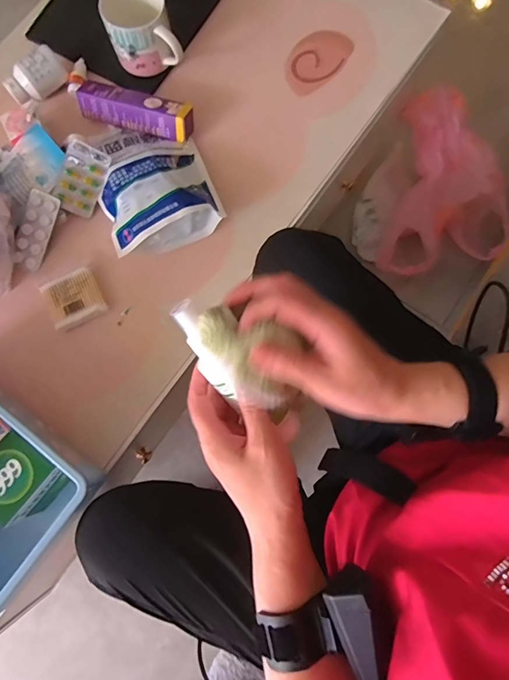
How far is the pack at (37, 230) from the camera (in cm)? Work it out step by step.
Endpoints: (48, 193), (23, 268)
True span ≈ 11.9 cm
Span in pixels = √((48 - 23)² + (268 - 193)²) = 79 px
Focal length ≈ 400 px
Depth = focal length × true span / span in pixels = 400 × 11.9 / 79 = 60.3 cm
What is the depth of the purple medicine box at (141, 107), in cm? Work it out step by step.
Endpoints: (75, 95), (193, 126)
True span ≈ 19.2 cm
Span in pixels = √((193 - 75)² + (126 - 95)²) = 122 px
Depth = focal length × true span / span in pixels = 400 × 19.2 / 122 = 63.0 cm
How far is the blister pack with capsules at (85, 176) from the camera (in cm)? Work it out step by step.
Endpoints: (90, 144), (71, 213)
True span ≈ 10.6 cm
Span in pixels = √((90 - 71)² + (213 - 144)²) = 72 px
Depth = focal length × true span / span in pixels = 400 × 10.6 / 72 = 58.9 cm
